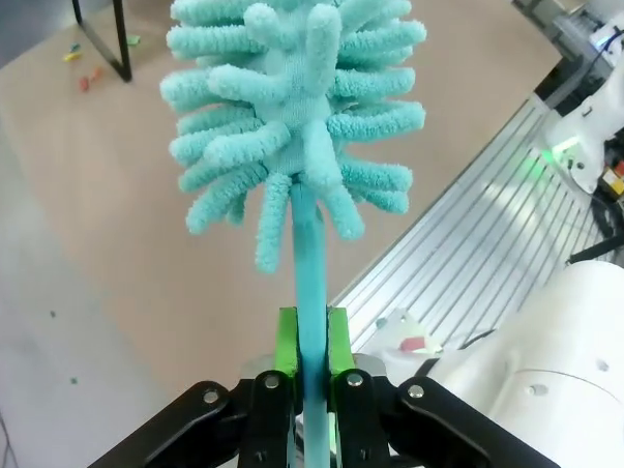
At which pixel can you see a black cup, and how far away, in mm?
The camera can't see the black cup from here.
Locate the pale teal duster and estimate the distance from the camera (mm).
(x=295, y=108), 91 mm
